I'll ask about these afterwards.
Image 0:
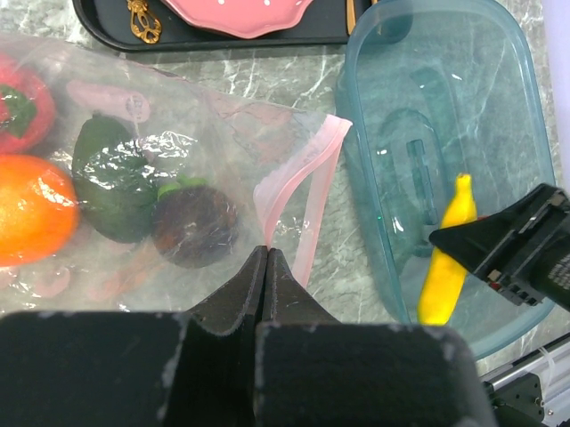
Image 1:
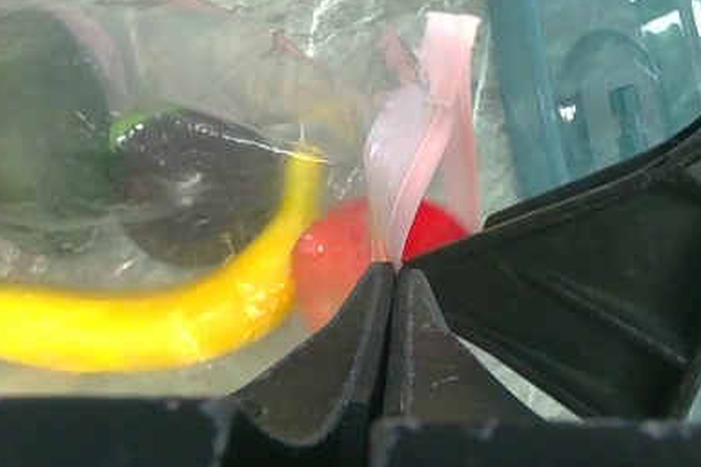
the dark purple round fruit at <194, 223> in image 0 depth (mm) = 307
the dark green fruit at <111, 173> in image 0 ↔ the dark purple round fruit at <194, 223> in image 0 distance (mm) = 78
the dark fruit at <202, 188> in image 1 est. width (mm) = 66
